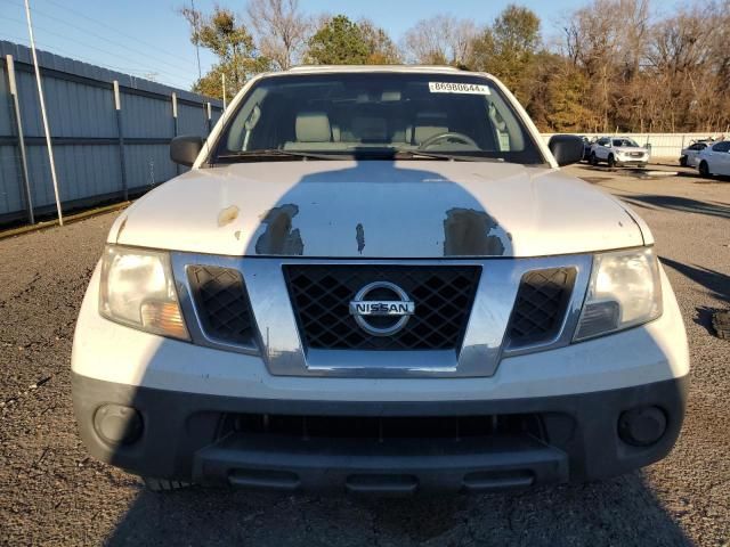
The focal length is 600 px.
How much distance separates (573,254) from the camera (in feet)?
6.11

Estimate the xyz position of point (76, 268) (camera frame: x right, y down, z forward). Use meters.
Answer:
(-3.14, -0.06, 6.51)

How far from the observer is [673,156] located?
149 ft

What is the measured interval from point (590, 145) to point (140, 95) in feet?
94.6

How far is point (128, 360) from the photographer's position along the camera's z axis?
1811mm

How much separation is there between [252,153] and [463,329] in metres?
1.69

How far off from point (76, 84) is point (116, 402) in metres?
11.3

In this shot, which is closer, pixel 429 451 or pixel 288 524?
pixel 429 451

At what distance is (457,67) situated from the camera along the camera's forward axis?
3836 mm

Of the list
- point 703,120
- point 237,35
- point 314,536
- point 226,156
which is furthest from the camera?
point 703,120

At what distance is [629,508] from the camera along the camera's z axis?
7.55ft

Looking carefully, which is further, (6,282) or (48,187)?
(48,187)

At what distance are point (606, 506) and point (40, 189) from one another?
33.2 ft

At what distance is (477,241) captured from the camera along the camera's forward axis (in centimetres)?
183

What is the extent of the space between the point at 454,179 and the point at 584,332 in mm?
853

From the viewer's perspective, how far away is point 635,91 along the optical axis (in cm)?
5288

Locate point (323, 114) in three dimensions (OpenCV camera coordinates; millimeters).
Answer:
(-237, -907, 3406)

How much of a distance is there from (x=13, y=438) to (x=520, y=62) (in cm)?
6332

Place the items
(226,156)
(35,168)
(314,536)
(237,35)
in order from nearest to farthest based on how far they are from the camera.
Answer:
(314,536), (226,156), (35,168), (237,35)

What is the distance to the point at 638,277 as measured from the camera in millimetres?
1948

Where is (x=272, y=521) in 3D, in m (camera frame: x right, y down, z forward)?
(-0.35, 0.93, 2.24)

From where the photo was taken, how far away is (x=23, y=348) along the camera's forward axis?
4.05m

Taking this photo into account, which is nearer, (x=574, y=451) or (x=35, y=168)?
(x=574, y=451)
